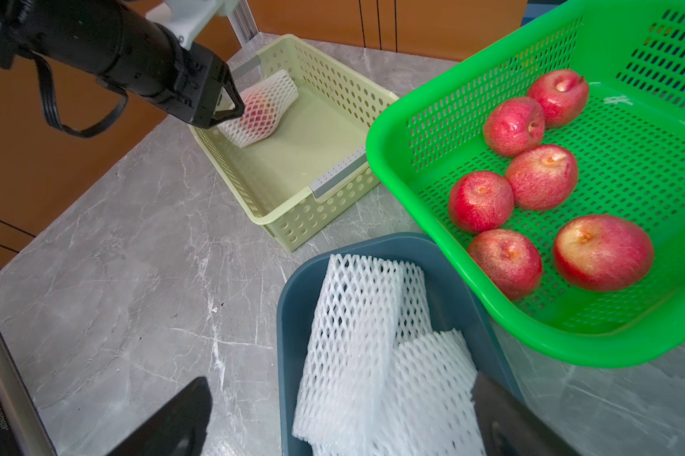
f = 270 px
Q1. In the camera frame, which vertical direction should the end effector take to move toward the green basket at [652, 138]: up or down?
A1. Up.

Q2. Which way along the image's horizontal axis does the green basket at [652, 138] need to go to meet the red speckled apple at [482, 204]? Reply with left or right.
A2. Left.

Q3. Imagine the robot picked up the green basket at [652, 138] and placed it at the bare red apple at [603, 248]. Would it have moved the object closer to the camera or farther from the camera?
A3. Closer.

